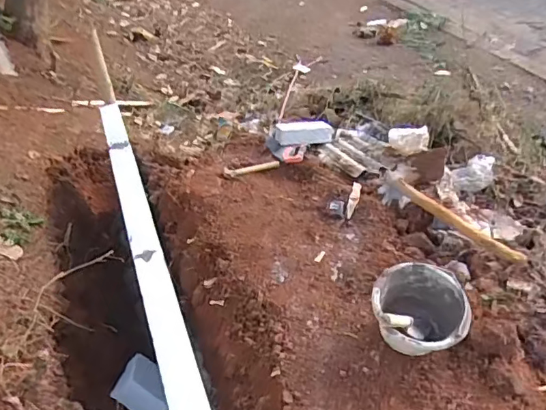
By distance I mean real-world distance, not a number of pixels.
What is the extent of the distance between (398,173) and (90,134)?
1.610 m

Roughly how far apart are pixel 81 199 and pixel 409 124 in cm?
149.0

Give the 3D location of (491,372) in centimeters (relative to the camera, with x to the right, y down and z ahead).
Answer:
(57.1, 43.6, 131.3)

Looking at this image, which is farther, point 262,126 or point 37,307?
point 262,126

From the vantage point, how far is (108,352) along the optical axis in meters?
1.547

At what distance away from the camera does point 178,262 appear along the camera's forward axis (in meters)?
1.919

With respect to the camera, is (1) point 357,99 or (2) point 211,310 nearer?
(2) point 211,310

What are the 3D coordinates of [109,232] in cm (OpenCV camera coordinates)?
(-72.2, 12.2, 221.9)

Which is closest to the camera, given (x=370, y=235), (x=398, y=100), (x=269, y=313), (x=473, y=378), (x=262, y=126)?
(x=473, y=378)

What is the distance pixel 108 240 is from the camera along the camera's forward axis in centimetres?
219.1

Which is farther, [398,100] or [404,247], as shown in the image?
[398,100]

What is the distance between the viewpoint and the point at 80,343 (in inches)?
59.26

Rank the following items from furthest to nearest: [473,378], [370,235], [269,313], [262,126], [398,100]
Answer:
[262,126] > [398,100] > [370,235] > [269,313] > [473,378]

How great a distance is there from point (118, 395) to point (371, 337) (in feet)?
2.465

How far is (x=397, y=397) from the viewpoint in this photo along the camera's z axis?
132.1 centimetres

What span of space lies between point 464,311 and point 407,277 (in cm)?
17.2

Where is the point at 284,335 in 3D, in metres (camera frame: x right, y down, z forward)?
(0.036, 0.389, 1.505)

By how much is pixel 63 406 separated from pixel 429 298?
98.8 cm

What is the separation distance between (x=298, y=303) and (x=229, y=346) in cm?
26.2

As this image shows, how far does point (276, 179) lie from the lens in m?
2.158

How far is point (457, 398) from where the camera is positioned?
1.295m

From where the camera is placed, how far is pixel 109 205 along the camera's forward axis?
2.520 meters

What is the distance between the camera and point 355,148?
2299 mm
